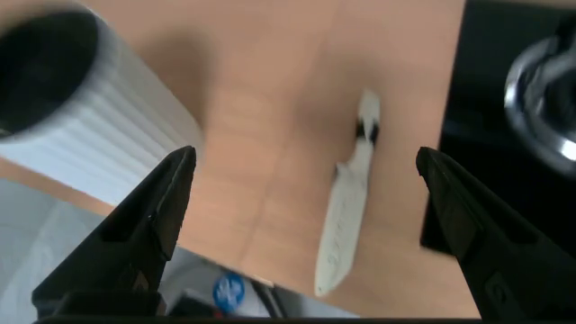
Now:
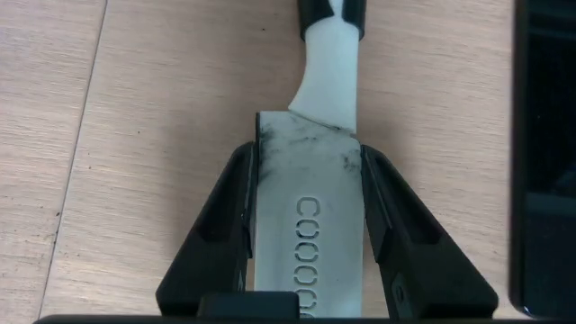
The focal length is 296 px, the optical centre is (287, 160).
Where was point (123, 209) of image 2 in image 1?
[294, 180]
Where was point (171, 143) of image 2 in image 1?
[313, 162]
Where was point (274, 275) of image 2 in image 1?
[341, 207]
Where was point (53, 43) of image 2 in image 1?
[280, 125]
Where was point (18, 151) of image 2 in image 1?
[265, 157]
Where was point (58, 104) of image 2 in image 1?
[279, 144]
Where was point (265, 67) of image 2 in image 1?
[348, 142]
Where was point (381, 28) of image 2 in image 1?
[394, 134]
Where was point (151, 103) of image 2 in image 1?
[308, 148]
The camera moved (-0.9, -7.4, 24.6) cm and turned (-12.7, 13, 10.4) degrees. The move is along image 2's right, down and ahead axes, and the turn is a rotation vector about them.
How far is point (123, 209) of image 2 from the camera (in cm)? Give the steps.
Match in image 1: (294, 180)
Lens distortion: small
With the camera's turn undone = (294, 180) rotated by (12.7, -13, -10.4) degrees = (223, 118)
Parallax in x = 223 - 123 = 100 px
Pixels from centre = 223 - 287 = -64 px
Depth = (focal length * move right - pixels from centre * move ahead) / parallax = (296 * (-0.9) - (-64) * 24.6) / 100 = (-266.4 - (-1574.4)) / 100 = 1308 / 100 = 13.1 cm
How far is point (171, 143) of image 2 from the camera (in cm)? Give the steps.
Match in image 1: (313, 162)
Lens distortion: small
With the camera's turn undone = (313, 162) rotated by (12.7, -13, -10.4) degrees = (239, 97)
Parallax in x = 239 - 171 = 68 px
Pixels from centre = 239 - 287 = -48 px
Depth = (focal length * move right - pixels from centre * move ahead) / parallax = (296 * (-0.9) - (-48) * 24.6) / 68 = (-266.4 - (-1180.8)) / 68 = 914.4 / 68 = 13.4 cm
